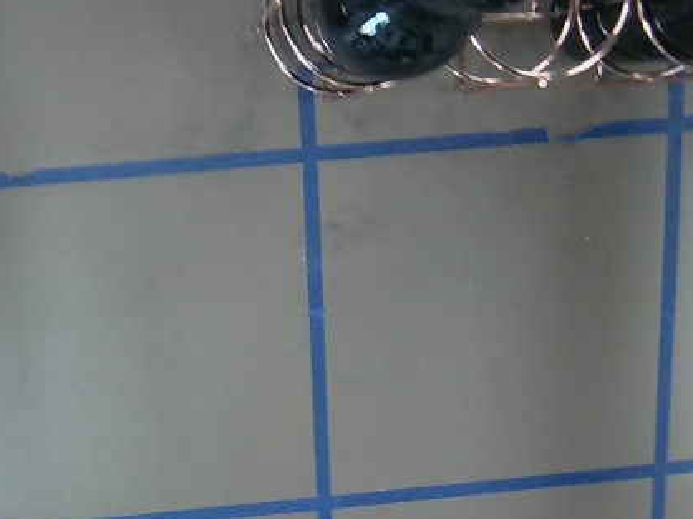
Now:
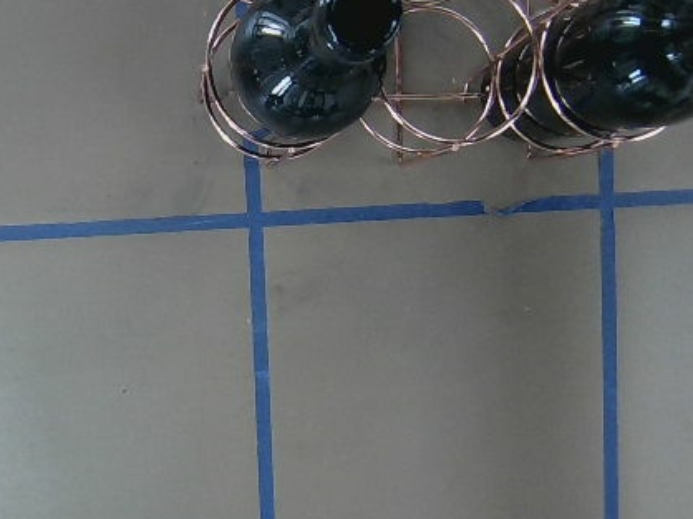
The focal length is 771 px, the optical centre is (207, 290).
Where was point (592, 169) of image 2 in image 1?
[662, 92]
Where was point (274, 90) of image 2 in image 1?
[362, 28]
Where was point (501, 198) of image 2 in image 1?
[566, 124]
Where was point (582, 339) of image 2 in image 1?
[642, 268]
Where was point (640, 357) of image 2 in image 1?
out of view
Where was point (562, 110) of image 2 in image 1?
[655, 35]
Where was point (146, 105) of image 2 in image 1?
[192, 32]
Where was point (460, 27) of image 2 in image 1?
out of view
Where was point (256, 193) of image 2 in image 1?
[310, 126]
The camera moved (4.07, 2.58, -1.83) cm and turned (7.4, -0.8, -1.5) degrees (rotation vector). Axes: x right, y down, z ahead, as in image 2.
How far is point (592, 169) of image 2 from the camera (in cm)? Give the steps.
In image 1: (662, 92)
Lens distortion: small
Without the rotation = (662, 92) rotated by (-7.4, 0.8, 1.5) degrees = (669, 206)
Parallax in x = 669 - 592 = 77 px
Pixels from centre = 669 - 207 = 462 px
Depth = (focal length × move right - pixels from centre × move ahead) / parallax = (771 × 4.07 - 462 × (-1.83)) / 77 = (3137.97 - (-845.46)) / 77 = 3983.43 / 77 = 51.7 cm
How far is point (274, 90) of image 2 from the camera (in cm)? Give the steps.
In image 1: (362, 28)
Lens distortion: small
Without the rotation = (362, 28) rotated by (-7.4, 0.8, 1.5) degrees = (373, 138)
Parallax in x = 373 - 274 = 99 px
Pixels from centre = 373 - 207 = 166 px
Depth = (focal length × move right - pixels from centre × move ahead) / parallax = (771 × 4.07 - 166 × (-1.83)) / 99 = (3137.97 - (-303.78)) / 99 = 3441.75 / 99 = 34.8 cm
